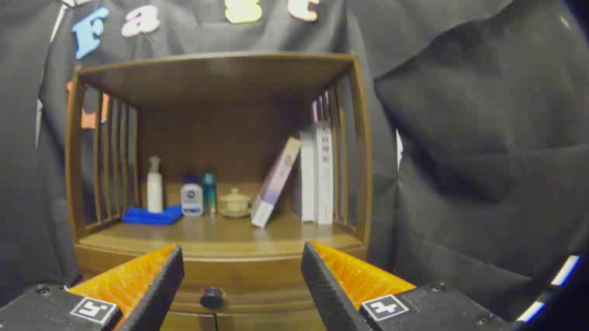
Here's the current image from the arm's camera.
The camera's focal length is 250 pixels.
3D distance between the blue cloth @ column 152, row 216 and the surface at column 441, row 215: 39.9 in.
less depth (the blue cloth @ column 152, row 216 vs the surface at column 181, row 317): The surface at column 181, row 317.
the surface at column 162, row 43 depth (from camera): 34.3 in.
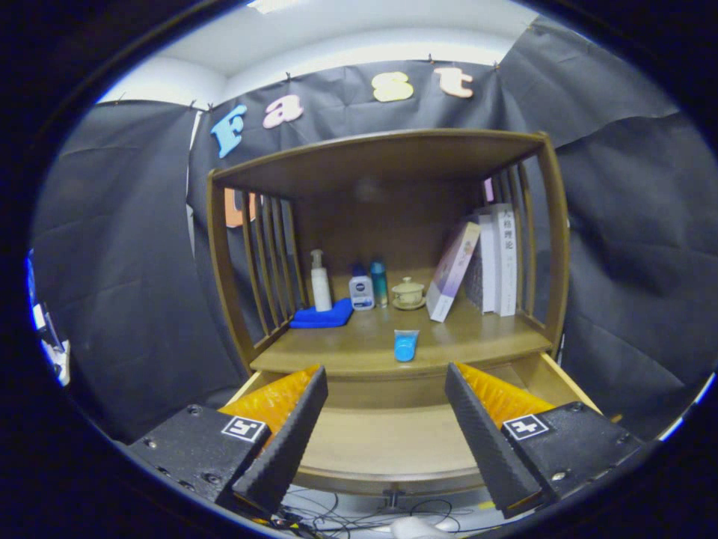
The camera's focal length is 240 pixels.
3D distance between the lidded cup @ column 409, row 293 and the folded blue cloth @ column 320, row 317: 8.9 in.
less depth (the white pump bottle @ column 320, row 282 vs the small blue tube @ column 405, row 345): The small blue tube.
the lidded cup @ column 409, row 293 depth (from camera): 22.8 in.
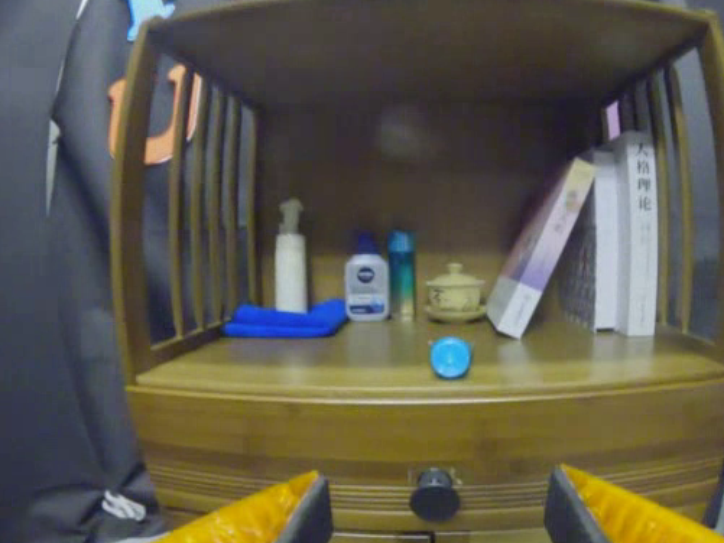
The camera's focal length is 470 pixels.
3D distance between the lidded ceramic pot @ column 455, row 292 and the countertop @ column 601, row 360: 9.9 in.
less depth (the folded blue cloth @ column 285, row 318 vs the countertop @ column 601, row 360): The countertop.
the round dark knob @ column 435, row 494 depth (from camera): 11.6 in.
